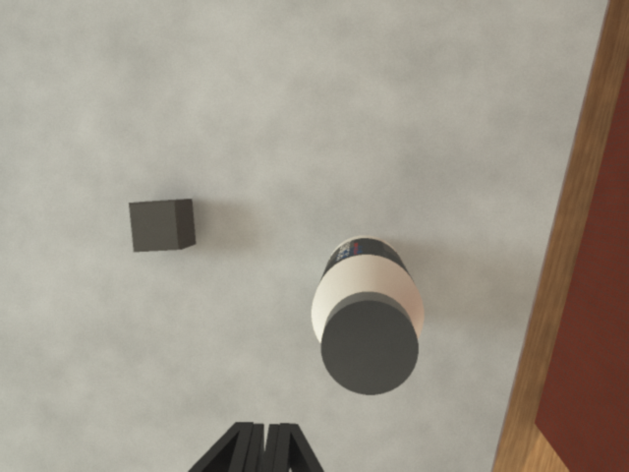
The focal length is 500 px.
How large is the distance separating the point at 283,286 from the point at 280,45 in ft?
0.44

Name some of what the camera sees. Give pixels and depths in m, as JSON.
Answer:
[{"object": "bottle", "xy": [368, 318], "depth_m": 0.154}, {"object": "cube", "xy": [162, 225], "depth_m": 0.264}]

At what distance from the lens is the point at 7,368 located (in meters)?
0.31

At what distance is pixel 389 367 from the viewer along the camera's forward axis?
0.15 metres

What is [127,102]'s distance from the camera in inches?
11.24

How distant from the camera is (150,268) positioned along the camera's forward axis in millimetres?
294

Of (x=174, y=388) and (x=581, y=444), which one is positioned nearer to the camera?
(x=174, y=388)

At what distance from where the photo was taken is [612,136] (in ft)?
2.83

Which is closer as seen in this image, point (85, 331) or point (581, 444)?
point (85, 331)

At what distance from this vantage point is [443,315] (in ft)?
0.93

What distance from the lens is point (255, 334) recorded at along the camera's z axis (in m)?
0.29

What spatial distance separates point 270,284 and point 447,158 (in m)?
0.12

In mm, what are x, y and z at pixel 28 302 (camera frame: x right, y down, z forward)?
(-172, 40, 303)

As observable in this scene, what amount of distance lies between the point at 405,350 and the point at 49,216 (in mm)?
237

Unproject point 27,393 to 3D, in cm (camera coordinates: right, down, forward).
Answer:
(-17.7, 9.7, 31.0)

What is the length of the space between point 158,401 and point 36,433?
0.08 m

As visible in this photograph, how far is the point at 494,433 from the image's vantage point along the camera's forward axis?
0.940 feet

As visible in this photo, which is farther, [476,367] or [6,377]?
[6,377]
